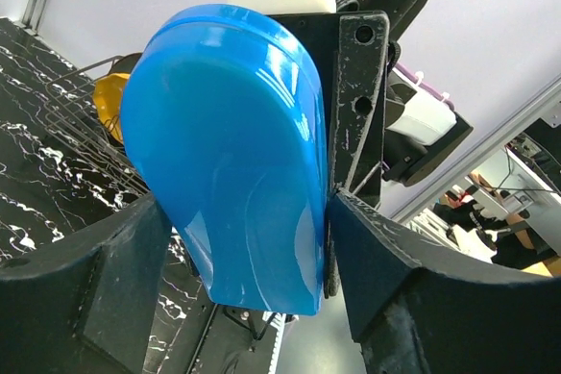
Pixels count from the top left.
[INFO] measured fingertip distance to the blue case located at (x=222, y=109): 6.4 centimeters.
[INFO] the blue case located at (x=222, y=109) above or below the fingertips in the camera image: Above.
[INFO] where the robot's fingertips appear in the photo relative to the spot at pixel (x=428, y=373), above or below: Above.
